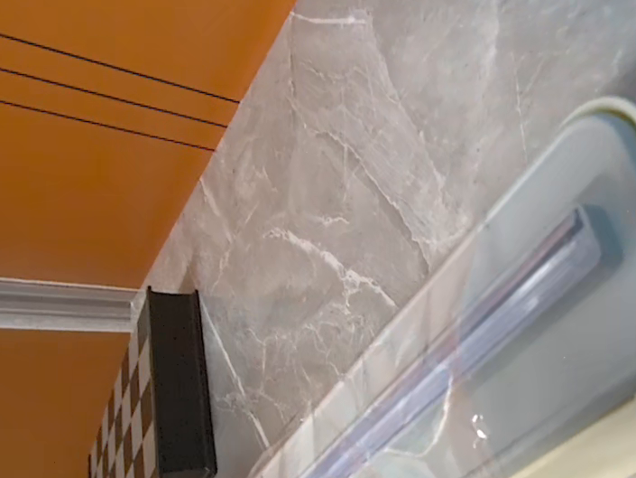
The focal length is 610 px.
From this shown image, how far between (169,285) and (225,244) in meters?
0.179

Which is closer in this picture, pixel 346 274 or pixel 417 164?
pixel 417 164

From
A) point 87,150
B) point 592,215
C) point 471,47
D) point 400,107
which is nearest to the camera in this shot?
point 592,215

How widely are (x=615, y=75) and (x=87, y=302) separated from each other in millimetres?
793

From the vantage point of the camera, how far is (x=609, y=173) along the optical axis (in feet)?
0.335

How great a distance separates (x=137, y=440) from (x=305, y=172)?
0.285 metres

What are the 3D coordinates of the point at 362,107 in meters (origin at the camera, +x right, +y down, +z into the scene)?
(0.026, -0.064, 0.336)

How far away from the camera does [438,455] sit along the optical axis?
0.137 m

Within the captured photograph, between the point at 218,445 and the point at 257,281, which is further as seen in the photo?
the point at 218,445

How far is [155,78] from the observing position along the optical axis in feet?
1.852

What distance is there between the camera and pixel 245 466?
17.10 inches

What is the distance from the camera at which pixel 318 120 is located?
0.387 meters

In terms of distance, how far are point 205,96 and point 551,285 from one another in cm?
50.5

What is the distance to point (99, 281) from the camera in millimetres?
868

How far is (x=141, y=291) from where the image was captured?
83.6cm

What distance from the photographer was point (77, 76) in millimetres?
561

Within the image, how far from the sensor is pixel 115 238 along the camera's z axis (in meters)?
0.776

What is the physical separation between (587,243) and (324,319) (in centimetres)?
25.6

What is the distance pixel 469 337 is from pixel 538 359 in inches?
0.79

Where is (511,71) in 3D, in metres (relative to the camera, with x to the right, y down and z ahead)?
(0.073, -0.059, 0.225)

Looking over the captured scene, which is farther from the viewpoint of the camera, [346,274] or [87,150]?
[87,150]

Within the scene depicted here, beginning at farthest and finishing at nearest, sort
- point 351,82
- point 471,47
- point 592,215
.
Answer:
point 351,82, point 471,47, point 592,215

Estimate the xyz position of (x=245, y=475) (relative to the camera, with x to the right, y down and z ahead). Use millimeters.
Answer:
(-45, 150, 433)
